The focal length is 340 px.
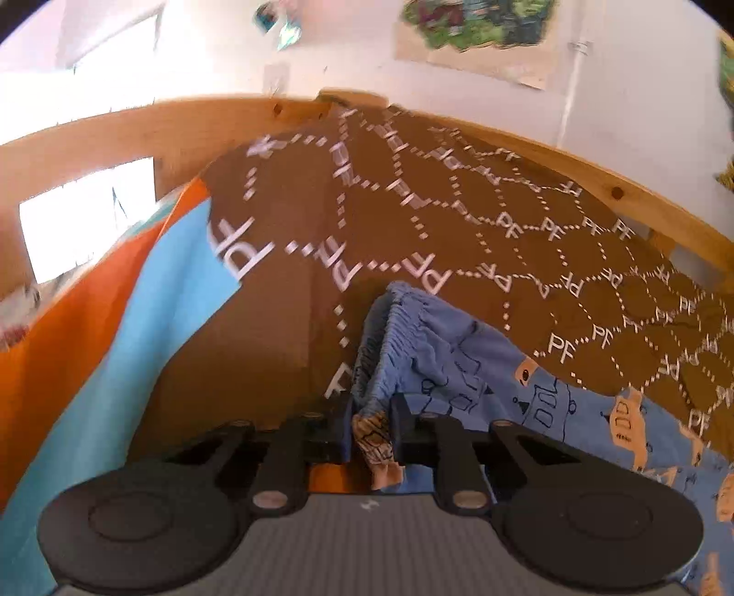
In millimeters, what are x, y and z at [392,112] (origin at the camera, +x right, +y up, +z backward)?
(23, 225, -323)

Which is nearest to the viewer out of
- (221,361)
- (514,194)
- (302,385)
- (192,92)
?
(221,361)

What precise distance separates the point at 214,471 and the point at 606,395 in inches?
12.51

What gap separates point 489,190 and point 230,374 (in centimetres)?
32.8

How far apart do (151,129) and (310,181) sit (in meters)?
0.162

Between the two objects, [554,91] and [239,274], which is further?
[554,91]

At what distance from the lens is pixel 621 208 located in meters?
0.384

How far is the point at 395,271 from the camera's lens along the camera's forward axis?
21.9cm

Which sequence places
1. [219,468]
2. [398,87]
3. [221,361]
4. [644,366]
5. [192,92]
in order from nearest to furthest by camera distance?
1. [219,468]
2. [221,361]
3. [644,366]
4. [398,87]
5. [192,92]

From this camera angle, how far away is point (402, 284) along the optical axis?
0.204 m

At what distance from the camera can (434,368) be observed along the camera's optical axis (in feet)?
0.597

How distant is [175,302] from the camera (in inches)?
4.66

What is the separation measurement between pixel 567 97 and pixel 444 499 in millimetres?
581

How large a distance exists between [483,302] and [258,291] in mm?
169

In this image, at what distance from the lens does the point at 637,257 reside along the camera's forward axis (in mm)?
375

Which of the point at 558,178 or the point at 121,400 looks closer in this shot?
the point at 121,400

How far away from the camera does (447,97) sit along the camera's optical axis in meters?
0.461

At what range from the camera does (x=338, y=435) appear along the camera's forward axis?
0.095 m

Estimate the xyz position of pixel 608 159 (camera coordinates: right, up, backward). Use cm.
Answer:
(37.8, 25.6, -40.7)

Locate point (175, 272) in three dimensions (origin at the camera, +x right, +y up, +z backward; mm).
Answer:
(-77, 19, -119)

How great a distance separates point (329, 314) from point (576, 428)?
20.3 centimetres

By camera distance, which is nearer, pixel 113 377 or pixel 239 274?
pixel 113 377

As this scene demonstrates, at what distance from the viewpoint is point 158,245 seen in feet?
0.371
